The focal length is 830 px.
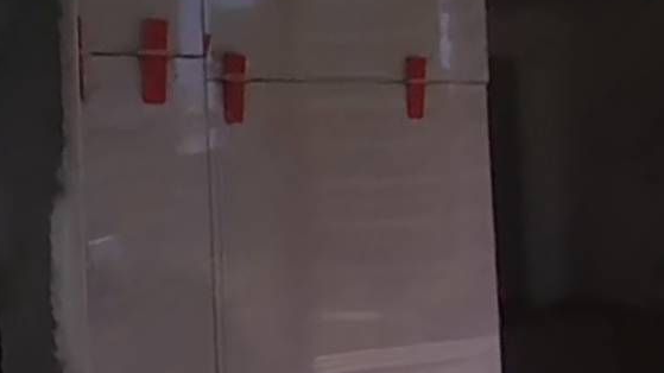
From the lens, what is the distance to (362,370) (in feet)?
7.14

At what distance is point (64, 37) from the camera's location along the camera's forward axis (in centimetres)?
23.3

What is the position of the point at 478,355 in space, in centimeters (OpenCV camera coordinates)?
(34.9, 40.4, 199.5)

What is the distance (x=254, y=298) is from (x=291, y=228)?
0.22 metres

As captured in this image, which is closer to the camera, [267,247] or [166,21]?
[166,21]

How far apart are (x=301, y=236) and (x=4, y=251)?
2.05 m

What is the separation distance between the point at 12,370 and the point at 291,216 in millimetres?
2030

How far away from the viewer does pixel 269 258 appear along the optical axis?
2296 mm

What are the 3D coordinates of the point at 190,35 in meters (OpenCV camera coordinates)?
(-0.125, -0.134, 0.734)

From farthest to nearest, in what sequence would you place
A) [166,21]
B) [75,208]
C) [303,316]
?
[303,316] → [166,21] → [75,208]

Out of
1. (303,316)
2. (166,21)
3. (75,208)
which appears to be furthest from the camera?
(303,316)

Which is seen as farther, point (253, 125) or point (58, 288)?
point (253, 125)

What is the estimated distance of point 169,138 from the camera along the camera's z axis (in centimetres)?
73.6

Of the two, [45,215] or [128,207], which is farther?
[128,207]

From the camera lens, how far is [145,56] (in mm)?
725

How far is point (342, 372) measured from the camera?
2203 mm

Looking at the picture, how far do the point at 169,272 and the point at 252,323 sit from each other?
1.59 m

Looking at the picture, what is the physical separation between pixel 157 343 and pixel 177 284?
5.7cm

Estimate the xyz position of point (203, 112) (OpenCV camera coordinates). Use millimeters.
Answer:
(-115, -67, 747)

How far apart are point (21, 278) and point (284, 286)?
203.8 cm

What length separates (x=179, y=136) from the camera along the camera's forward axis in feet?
2.42

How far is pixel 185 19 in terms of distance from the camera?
0.73 m

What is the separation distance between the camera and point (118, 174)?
2.430ft
